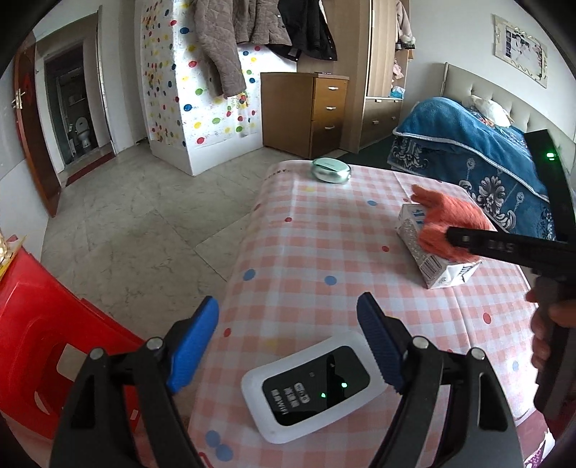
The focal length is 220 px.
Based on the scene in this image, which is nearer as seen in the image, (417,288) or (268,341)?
(268,341)

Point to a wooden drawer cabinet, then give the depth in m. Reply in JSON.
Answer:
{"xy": [306, 111], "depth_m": 1.160}

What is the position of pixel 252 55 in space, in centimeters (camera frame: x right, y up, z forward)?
(-22.3, 120.6, 102.9)

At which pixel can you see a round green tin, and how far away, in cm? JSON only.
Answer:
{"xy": [331, 170], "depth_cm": 32.9}

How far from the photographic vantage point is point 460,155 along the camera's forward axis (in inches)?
16.50

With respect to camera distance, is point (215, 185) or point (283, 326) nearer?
point (283, 326)

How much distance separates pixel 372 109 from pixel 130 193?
1.799m

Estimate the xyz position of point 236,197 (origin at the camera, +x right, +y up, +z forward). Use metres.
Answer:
(-0.254, 0.232, 1.078)

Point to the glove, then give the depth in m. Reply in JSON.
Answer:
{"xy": [442, 223], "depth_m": 0.183}

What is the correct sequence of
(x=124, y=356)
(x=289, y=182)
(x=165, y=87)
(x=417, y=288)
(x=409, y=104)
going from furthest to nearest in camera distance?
(x=409, y=104) → (x=165, y=87) → (x=289, y=182) → (x=417, y=288) → (x=124, y=356)

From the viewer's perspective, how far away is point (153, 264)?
756mm

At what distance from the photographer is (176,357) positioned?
0.217 feet

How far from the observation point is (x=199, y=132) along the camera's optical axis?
1109 millimetres

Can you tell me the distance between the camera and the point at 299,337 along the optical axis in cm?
16.5

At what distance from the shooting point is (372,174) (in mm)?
375

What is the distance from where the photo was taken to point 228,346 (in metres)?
0.164

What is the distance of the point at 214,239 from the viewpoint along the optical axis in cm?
86.4

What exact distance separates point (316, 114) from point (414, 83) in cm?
158.3

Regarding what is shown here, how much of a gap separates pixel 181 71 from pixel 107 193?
3.304 feet

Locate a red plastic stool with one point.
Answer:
[39, 341]

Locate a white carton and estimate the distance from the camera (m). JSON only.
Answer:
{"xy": [437, 264], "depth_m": 0.176}

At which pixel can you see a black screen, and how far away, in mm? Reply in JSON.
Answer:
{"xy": [313, 387], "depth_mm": 121}

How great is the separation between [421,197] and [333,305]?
160 millimetres
